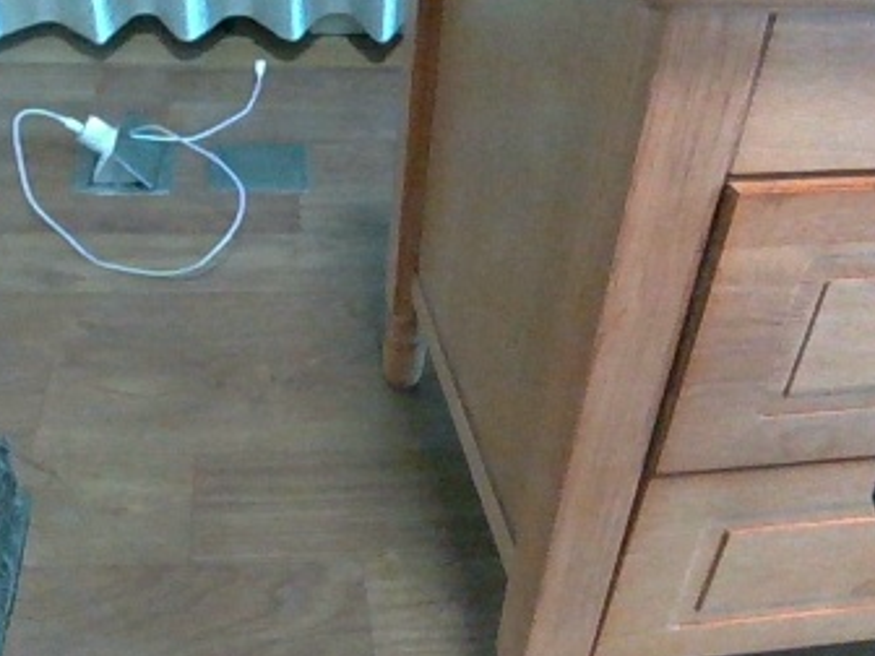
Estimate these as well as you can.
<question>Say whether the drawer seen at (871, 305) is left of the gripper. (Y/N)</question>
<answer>N</answer>
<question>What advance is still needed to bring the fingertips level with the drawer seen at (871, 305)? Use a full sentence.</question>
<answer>The gripper's remaining advance to be level with the drawer seen at (871, 305) is 11.3 in.</answer>
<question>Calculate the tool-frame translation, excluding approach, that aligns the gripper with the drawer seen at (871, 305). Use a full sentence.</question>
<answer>The alignment correction needed for the drawer seen at (871, 305) in the gripper frame is 8.5 in right and 6.3 in down.</answer>
